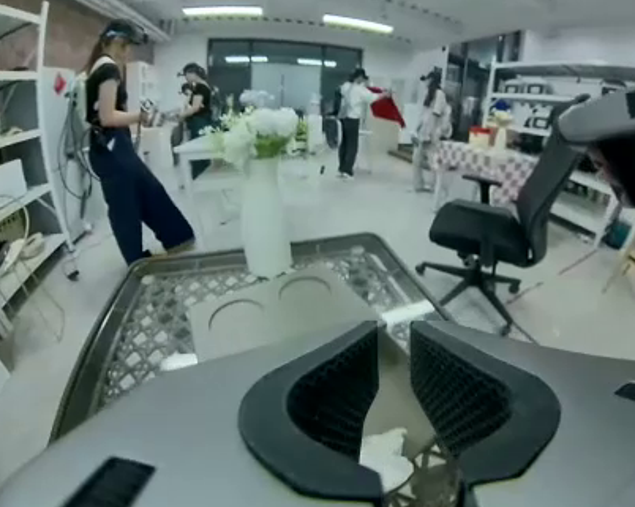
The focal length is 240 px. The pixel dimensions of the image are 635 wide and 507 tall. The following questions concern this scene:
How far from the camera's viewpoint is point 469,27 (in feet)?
8.26

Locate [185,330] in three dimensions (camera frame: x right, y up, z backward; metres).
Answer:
(-0.233, -0.138, -0.424)

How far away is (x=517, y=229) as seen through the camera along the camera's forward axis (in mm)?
921

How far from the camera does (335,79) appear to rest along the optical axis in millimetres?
4483

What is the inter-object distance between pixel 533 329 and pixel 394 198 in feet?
6.87

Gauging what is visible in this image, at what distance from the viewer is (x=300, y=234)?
2.06 metres

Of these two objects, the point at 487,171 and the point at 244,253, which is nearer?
the point at 244,253

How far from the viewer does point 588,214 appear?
1.44m

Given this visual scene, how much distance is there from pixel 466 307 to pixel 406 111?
205.39 inches

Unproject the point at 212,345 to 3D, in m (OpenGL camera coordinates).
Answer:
(-0.140, -0.121, -0.321)

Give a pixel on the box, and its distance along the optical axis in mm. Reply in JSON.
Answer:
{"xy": [256, 311], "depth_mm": 370}

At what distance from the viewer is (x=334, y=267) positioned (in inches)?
21.86

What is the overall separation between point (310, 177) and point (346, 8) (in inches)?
119.23

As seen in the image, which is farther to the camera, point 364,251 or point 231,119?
point 364,251

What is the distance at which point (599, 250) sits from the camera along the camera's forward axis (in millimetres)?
1305

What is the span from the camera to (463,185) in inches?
90.52

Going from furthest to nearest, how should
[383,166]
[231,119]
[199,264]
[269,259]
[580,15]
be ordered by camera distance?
1. [383,166]
2. [580,15]
3. [199,264]
4. [269,259]
5. [231,119]

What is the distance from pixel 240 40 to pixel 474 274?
5.82 m
